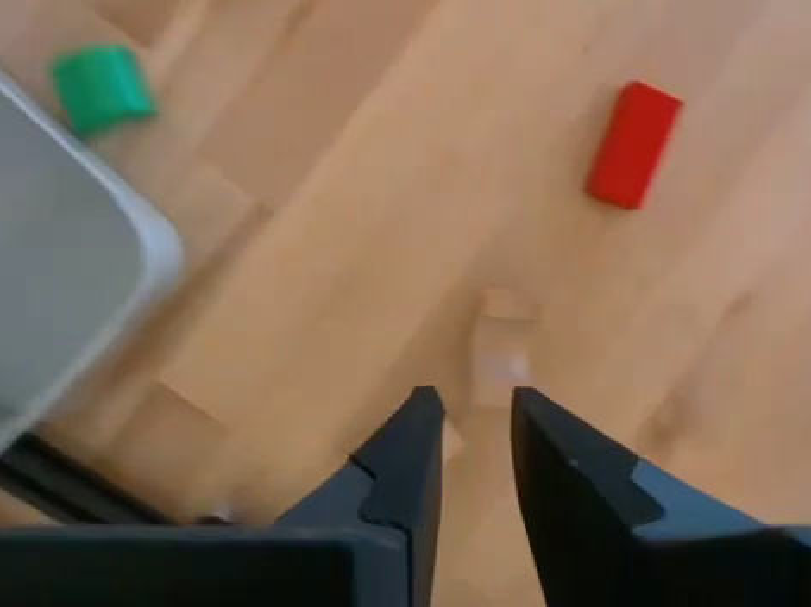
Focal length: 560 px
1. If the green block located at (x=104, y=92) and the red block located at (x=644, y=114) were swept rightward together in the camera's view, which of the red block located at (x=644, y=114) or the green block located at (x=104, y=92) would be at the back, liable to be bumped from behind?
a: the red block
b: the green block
b: the green block
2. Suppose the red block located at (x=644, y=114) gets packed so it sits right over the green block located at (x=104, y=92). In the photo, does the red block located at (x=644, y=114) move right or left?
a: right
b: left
b: left
